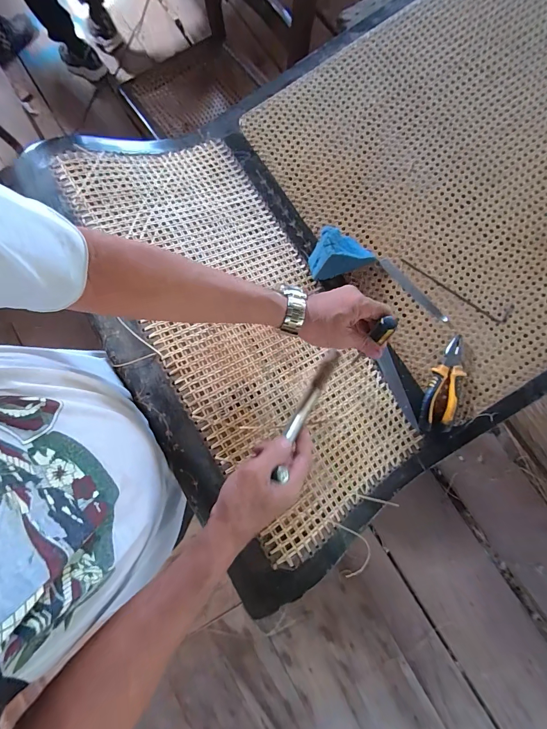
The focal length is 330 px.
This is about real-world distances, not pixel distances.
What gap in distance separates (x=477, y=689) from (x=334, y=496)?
127.4 centimetres

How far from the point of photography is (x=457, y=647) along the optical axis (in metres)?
1.133

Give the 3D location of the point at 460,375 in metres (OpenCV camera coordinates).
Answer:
(0.299, 0.018, 0.520)

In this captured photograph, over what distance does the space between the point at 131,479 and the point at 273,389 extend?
233 millimetres

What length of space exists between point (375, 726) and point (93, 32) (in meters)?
3.098

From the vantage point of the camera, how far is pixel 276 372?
1.634 feet

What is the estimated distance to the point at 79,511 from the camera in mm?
257

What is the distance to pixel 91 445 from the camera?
288mm

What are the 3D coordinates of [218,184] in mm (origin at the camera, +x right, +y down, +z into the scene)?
(-101, -331, 598)

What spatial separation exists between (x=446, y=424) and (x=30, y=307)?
0.561m

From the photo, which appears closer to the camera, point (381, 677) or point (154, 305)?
point (154, 305)

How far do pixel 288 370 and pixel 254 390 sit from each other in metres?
0.068

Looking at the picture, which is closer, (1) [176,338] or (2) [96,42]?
(1) [176,338]

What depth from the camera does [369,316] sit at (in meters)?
0.411

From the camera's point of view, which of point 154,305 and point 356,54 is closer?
point 154,305

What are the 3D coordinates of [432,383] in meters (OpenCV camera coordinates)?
(0.262, 0.031, 0.536)

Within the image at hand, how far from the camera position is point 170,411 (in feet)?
1.453

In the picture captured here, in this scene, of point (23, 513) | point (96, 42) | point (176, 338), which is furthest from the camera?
point (96, 42)

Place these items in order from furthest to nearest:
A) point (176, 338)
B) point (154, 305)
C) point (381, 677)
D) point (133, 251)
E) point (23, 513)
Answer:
point (381, 677), point (176, 338), point (154, 305), point (133, 251), point (23, 513)

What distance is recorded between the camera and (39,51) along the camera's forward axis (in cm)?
161.5

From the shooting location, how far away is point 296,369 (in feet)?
1.682

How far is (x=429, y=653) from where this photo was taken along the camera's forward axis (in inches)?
44.55

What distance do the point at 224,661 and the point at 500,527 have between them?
109.3 centimetres
